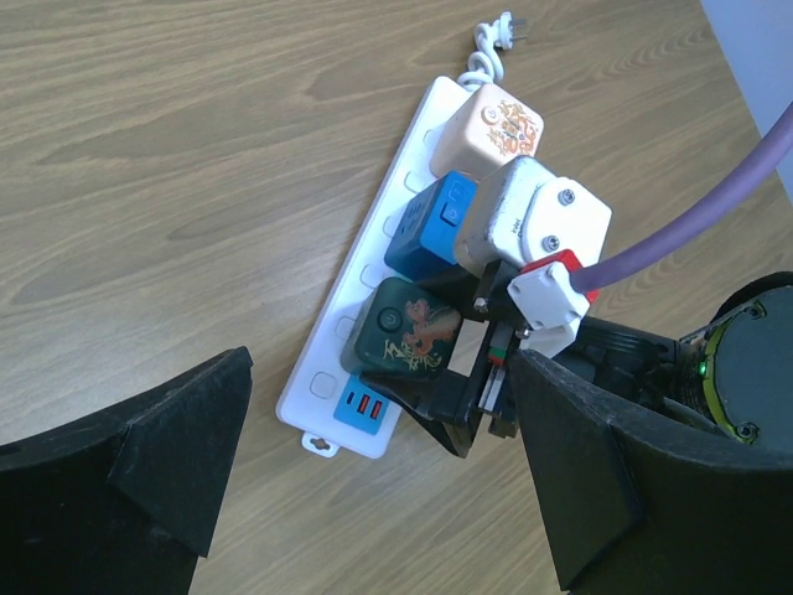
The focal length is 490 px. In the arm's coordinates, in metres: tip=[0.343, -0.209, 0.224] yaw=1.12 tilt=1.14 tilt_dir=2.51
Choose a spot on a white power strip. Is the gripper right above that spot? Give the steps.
White power strip: pixel (310, 399)
Spot straight below the gripper: (286, 386)
Gap right in the picture ≈ 0.016 m
Gap up in the picture ≈ -0.008 m
Picture right, in the arm's axes = (cos(yaw), sin(yaw)) = (cos(1.12), sin(1.12)) = (0.436, 0.900)
Picture up, in the arm's axes = (-sin(yaw), cos(yaw)) = (-0.900, 0.436)
Move = gap right * picture right + gap up * picture up = 0.016 * (0.436, 0.900) + (-0.008) * (-0.900, 0.436) = (0.014, 0.011) m
Goal = tip + move = (0.343, -0.209) + (0.014, 0.011) = (0.357, -0.198) m
Length of the move = sqrt(0.014^2 + 0.011^2) = 0.018 m
Lined up (within 0.02 m)? 0.018 < 0.02, so yes
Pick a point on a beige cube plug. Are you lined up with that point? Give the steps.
Beige cube plug: pixel (493, 129)
Spot straight below the gripper: (286, 386)
Gap right in the picture ≈ 0.122 m
Gap up in the picture ≈ 0.173 m
Picture right, in the arm's axes = (cos(yaw), sin(yaw)) = (cos(1.12), sin(1.12)) = (0.436, 0.900)
Picture up, in the arm's axes = (-sin(yaw), cos(yaw)) = (-0.900, 0.436)
Move = gap right * picture right + gap up * picture up = 0.122 * (0.436, 0.900) + 0.173 * (-0.900, 0.436) = (-0.103, 0.185) m
Goal = tip + move = (0.343, -0.209) + (-0.103, 0.185) = (0.240, -0.024) m
Length of the move = sqrt((-0.103)^2 + 0.185^2) = 0.212 m
Lined up (within 0.02 m)? 0.212 >= 0.02, so no
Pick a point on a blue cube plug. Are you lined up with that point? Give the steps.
Blue cube plug: pixel (419, 253)
Spot straight below the gripper: (286, 386)
Gap right in the picture ≈ 0.071 m
Gap up in the picture ≈ 0.082 m
Picture right, in the arm's axes = (cos(yaw), sin(yaw)) = (cos(1.12), sin(1.12)) = (0.436, 0.900)
Picture up, in the arm's axes = (-sin(yaw), cos(yaw)) = (-0.900, 0.436)
Move = gap right * picture right + gap up * picture up = 0.071 * (0.436, 0.900) + 0.082 * (-0.900, 0.436) = (-0.043, 0.100) m
Goal = tip + move = (0.343, -0.209) + (-0.043, 0.100) = (0.300, -0.109) m
Length of the move = sqrt((-0.043)^2 + 0.100^2) = 0.109 m
Lined up (within 0.02 m)? 0.109 >= 0.02, so no
